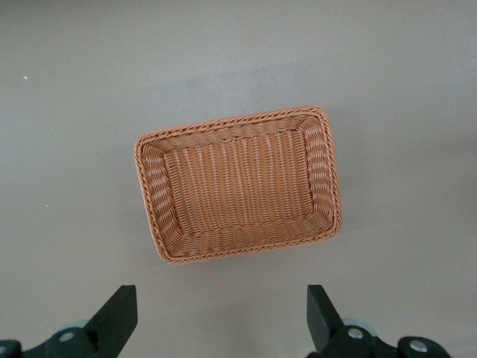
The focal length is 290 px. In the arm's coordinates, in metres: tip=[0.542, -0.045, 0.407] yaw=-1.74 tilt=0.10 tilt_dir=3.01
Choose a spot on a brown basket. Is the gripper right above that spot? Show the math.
Brown basket: pixel (238, 186)
Where the gripper would land: (234, 175)
Gap right in the image ≈ 0.007 m
Gap up in the image ≈ -0.021 m
Image right, in the arm's axes = (cos(yaw), sin(yaw)) = (cos(-1.74), sin(-1.74)) = (-0.168, -0.986)
Image up, in the arm's axes = (-sin(yaw), cos(yaw)) = (0.986, -0.168)
Move = gap right × image right + gap up × image up = 0.007 × (-0.168, -0.986) + (-0.021) × (0.986, -0.168) = (-0.022, -0.003) m
New position = tip + move = (0.542, -0.045) + (-0.022, -0.003) = (0.520, -0.048) m
Length of the move = √((-0.022)² + (-0.003)²) = 0.022 m
Lined up (within 0.02 m)? 0.022 ≥ 0.02, so no
